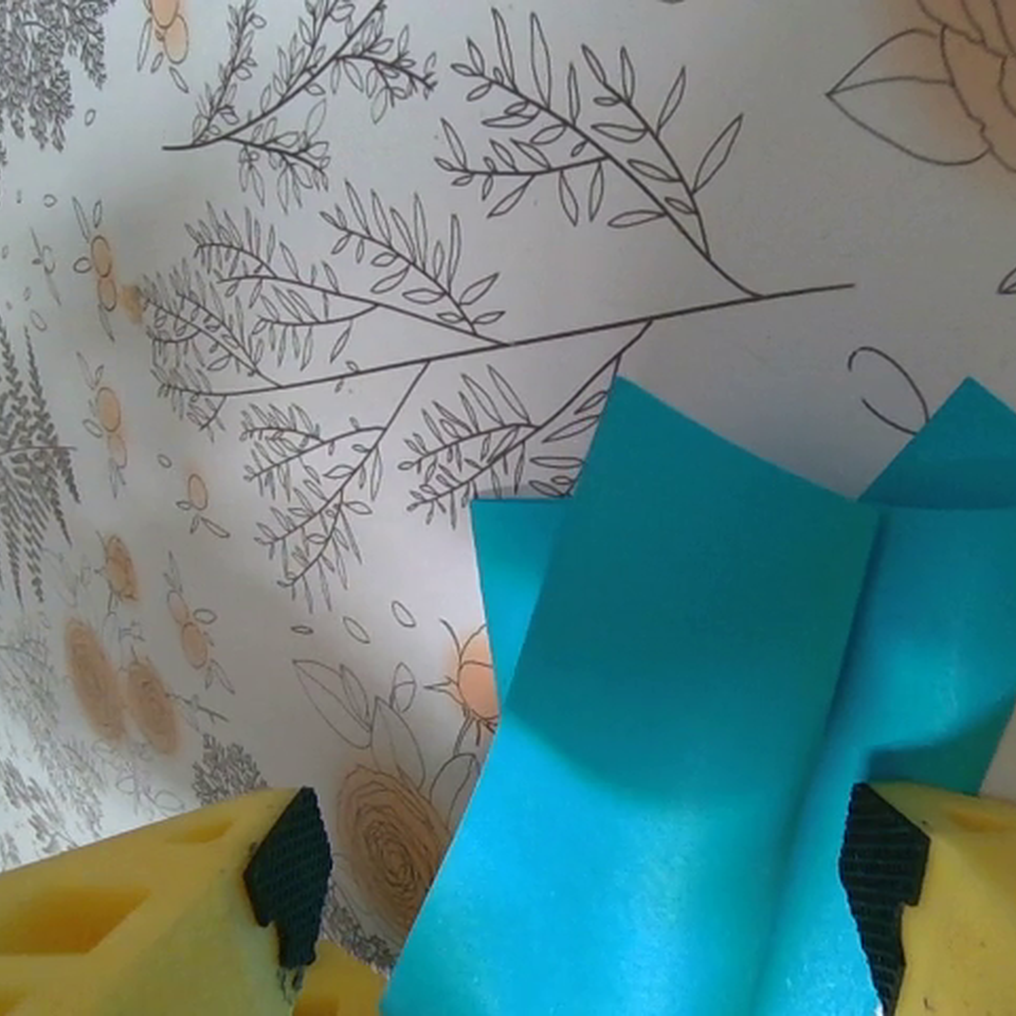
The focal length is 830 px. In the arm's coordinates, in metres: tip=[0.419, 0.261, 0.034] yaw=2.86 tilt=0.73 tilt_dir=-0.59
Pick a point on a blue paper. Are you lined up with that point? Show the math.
Blue paper: at (608, 883)
Spot straight below the gripper: (596, 818)
Offset right in the picture: about 0.001 m
Offset up in the picture: about -0.009 m
Picture right, in the arm's axes = (cos(yaw), sin(yaw)) = (cos(2.86), sin(2.86)) = (-0.961, 0.278)
Picture up, in the arm's axes = (-sin(yaw), cos(yaw)) = (-0.278, -0.961)
Move = offset right * picture right + offset up * picture up = 0.001 * (-0.961, 0.278) + (-0.009) * (-0.278, -0.961) = (0.002, 0.009) m
Goal = tip + move = (0.419, 0.261) + (0.002, 0.009) = (0.421, 0.270) m
Length of the move = sqrt(0.002^2 + 0.009^2) = 0.009 m
Lined up (within 0.02 m)? 0.009 < 0.02, so yes
